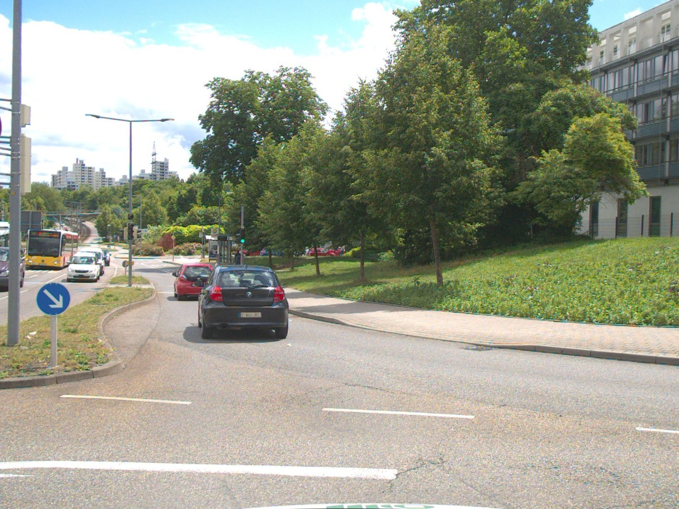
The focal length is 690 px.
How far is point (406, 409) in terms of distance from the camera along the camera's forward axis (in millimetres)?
7167

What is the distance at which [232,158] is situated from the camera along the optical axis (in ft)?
220

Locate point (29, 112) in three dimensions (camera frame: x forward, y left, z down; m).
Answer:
(10.46, 4.73, -2.07)

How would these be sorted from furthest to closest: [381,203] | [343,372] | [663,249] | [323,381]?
1. [381,203]
2. [663,249]
3. [343,372]
4. [323,381]

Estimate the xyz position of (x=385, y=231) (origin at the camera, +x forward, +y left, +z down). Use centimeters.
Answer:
(3138, -211, -99)

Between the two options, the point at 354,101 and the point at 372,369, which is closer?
the point at 372,369

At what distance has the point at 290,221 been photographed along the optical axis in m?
39.3

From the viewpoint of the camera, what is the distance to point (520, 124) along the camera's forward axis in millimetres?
36680

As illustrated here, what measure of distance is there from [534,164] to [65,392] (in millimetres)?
32287

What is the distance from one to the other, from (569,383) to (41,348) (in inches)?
299

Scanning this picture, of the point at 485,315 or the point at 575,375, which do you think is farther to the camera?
the point at 485,315

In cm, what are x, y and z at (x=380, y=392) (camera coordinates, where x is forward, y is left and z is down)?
(811, -49, 156)

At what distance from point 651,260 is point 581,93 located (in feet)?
58.7

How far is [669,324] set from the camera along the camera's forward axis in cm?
1344

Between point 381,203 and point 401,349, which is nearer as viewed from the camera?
point 401,349

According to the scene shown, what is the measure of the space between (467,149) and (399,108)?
2.58m

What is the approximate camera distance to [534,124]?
35.9 meters

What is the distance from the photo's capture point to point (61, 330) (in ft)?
45.1

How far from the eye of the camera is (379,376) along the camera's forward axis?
921 cm

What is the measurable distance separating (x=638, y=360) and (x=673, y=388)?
2.24 meters

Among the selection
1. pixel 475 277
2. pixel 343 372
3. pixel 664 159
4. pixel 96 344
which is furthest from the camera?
pixel 664 159

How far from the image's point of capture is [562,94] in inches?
1420

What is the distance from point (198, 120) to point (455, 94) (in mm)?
44752
